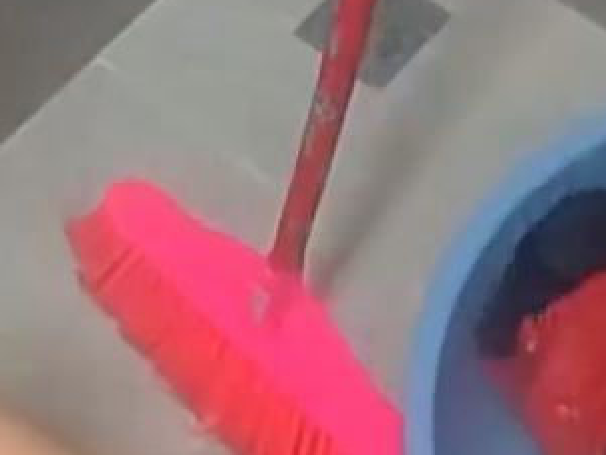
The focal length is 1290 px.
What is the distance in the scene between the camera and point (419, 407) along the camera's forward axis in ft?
2.537

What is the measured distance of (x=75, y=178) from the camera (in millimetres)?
1019

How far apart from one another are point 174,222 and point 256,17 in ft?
0.742

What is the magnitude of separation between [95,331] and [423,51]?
1.116 feet

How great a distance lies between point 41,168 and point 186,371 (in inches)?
8.61

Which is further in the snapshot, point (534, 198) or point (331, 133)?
point (534, 198)

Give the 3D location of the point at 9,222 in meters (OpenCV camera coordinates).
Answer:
(-0.230, -0.004, 1.009)

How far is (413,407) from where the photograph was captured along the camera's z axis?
0.773 meters

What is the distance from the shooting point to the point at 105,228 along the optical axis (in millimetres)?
936

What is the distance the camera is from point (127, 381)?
1.016 meters

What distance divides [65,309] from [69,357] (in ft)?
0.124

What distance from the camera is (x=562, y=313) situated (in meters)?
0.832

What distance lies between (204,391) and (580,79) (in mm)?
427

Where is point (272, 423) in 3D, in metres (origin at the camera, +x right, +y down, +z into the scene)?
(-0.020, 0.133, 0.880)

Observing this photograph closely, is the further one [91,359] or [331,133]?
[91,359]

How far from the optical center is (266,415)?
879mm

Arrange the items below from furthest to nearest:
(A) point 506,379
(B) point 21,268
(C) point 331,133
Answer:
1. (B) point 21,268
2. (A) point 506,379
3. (C) point 331,133

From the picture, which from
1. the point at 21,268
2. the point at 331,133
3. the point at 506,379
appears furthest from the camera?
the point at 21,268

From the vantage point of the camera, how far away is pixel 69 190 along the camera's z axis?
3.340 ft

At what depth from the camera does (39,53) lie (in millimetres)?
1018

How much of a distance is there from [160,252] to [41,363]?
0.185 metres

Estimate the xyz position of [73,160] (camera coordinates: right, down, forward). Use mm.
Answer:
(-182, -54, 1019)

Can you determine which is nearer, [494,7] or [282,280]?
[282,280]
